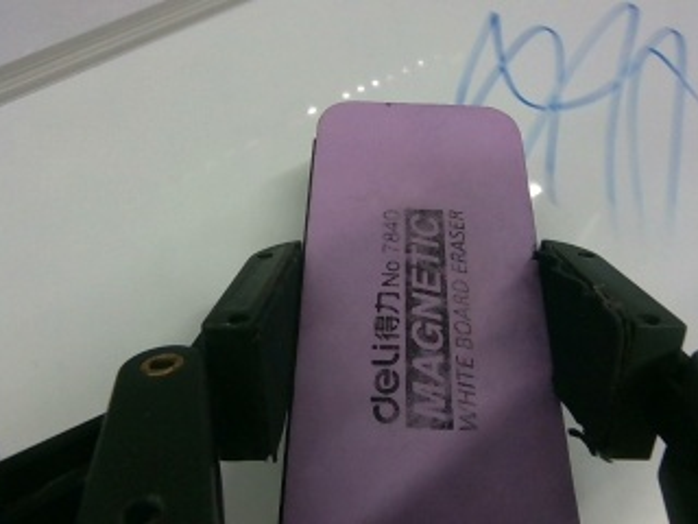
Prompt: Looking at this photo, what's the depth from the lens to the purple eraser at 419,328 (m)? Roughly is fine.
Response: 0.08 m.

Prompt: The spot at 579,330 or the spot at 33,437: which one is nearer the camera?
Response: The spot at 579,330.

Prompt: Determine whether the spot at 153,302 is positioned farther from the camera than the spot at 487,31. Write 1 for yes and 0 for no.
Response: 0

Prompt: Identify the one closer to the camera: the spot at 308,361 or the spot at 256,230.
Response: The spot at 308,361.

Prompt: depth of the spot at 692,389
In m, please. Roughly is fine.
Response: 0.06 m.

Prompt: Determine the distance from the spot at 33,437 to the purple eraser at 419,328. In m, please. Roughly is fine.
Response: 0.10 m.

